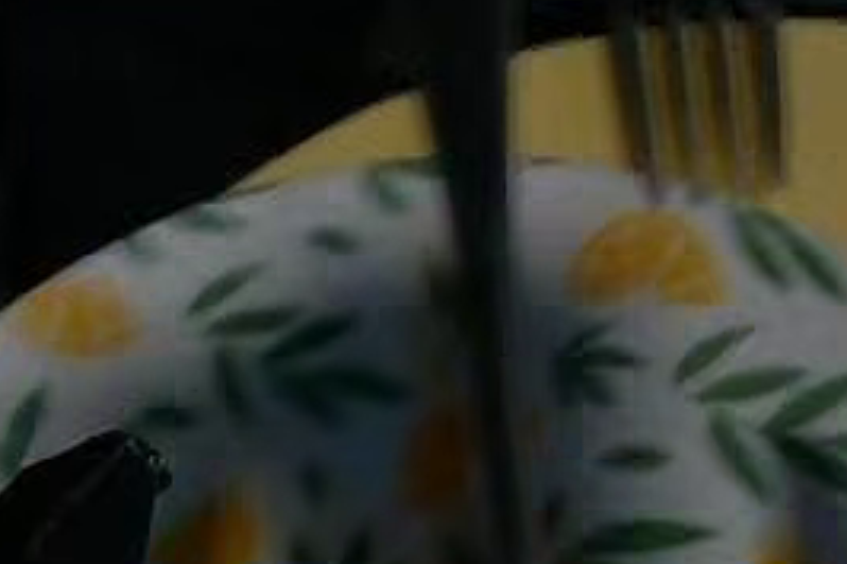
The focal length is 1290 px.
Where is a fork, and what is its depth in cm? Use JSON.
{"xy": [695, 74], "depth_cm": 16.1}
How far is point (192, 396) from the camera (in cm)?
15.7
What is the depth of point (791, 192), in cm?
15.4
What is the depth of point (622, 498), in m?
0.139
